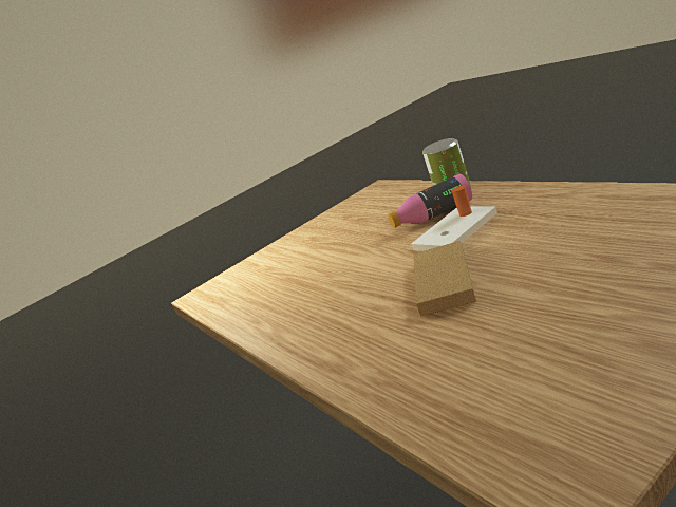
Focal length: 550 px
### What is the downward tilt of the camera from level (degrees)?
21 deg

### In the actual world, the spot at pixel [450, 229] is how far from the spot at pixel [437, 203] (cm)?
10 centimetres

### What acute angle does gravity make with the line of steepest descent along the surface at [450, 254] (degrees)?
90 deg

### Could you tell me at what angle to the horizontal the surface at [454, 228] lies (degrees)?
1 deg

